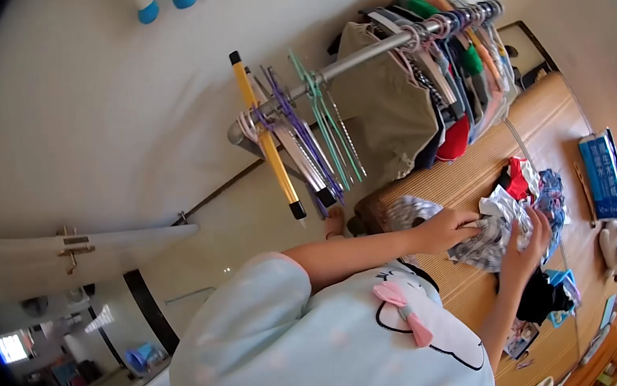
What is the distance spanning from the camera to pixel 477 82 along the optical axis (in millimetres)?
461

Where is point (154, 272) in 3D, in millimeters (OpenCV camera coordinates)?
(-1177, 601, 1518)

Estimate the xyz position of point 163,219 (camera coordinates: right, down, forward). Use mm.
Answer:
(-851, 158, 1241)

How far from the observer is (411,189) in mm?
837

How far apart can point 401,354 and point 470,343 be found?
116 millimetres

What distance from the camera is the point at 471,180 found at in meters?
0.782

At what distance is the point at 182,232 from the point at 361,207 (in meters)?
1.009

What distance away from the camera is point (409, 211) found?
62.7 centimetres

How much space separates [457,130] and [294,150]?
43.7 centimetres

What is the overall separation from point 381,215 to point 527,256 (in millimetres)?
595

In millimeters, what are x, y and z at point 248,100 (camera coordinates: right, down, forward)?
(-130, -192, 481)

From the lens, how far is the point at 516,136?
72.9 centimetres

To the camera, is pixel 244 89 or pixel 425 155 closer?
pixel 244 89

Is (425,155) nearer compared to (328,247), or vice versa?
(328,247)

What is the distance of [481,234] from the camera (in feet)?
1.085

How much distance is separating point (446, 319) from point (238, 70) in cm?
56.4

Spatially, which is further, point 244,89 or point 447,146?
point 447,146

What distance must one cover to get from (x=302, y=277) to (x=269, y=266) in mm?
42

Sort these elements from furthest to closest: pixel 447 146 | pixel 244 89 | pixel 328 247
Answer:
pixel 447 146 > pixel 244 89 > pixel 328 247

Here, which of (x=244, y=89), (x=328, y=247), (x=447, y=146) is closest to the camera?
(x=328, y=247)

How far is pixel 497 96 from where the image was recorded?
45.5 centimetres

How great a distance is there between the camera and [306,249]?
1.222 ft

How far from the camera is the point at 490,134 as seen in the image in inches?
31.33
